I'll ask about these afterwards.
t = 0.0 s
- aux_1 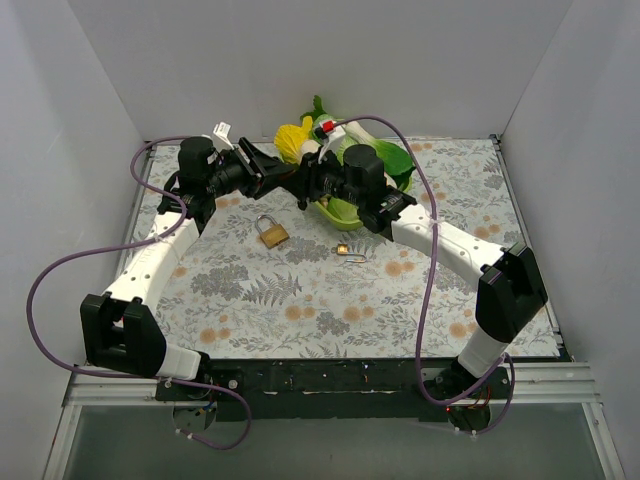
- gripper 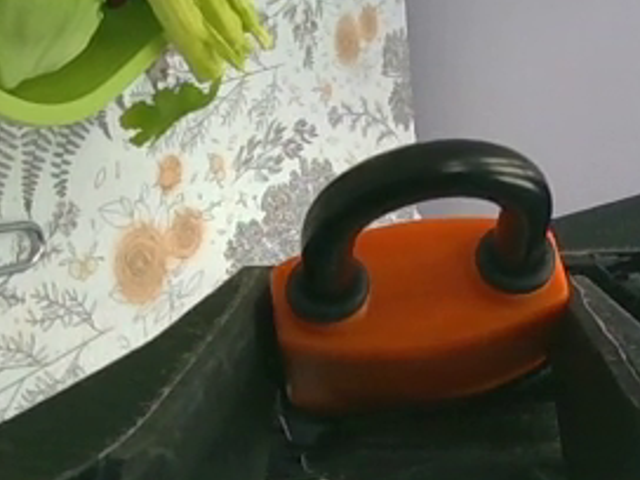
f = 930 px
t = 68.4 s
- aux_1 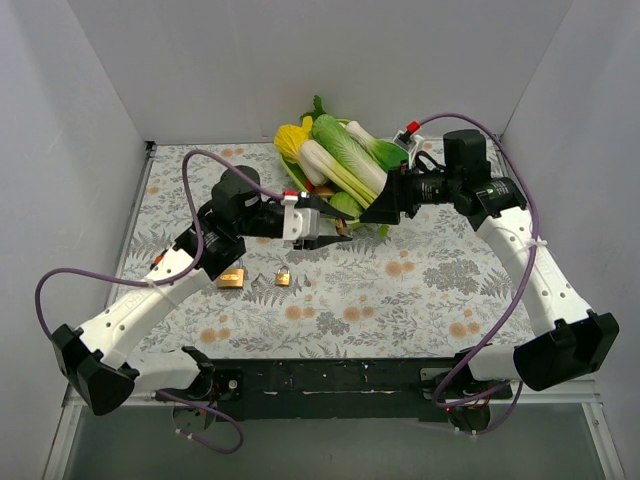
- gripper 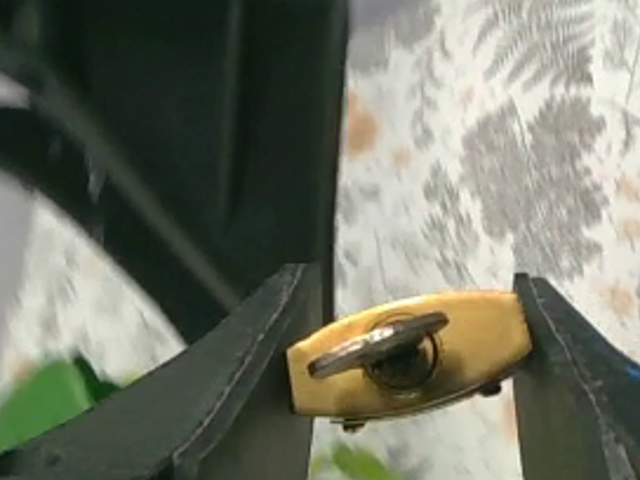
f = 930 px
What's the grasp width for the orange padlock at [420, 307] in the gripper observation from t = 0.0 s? Approximately 4.2 cm.
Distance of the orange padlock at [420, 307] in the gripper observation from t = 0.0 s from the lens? 13.4 cm, roughly.
